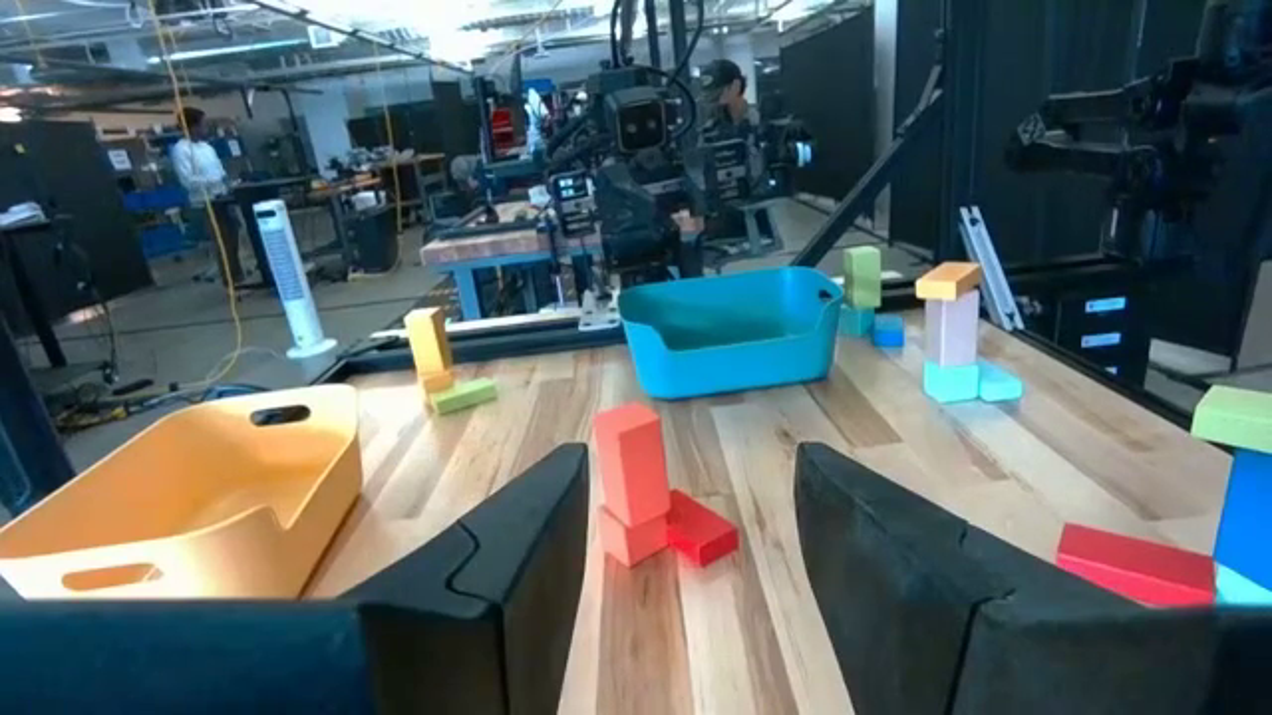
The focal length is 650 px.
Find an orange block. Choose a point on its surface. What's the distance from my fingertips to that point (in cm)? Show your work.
Where the fingertips would meet: at (699, 475), depth ≈ 11.0 cm
Orange block: at (629, 426), depth ≈ 35.0 cm
Forward = object depth − fingertip depth = 35.0 − 11.0 = 24.0 cm
Right of the fingertips ≈ -1.6 cm
Down from the fingertips ≈ 1.5 cm
Straight-line distance = √(forward² + right² + down²) = √(24.0² + (-1.6)² + 1.5²) = 24.1 cm
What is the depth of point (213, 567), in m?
0.328
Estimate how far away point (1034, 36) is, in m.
2.217
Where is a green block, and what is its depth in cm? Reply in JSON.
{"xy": [1235, 410], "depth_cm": 25.8}
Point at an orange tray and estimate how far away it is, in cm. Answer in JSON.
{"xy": [161, 547], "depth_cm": 31.4}
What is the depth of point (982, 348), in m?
0.622
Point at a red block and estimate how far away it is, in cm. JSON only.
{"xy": [1159, 574], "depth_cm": 30.1}
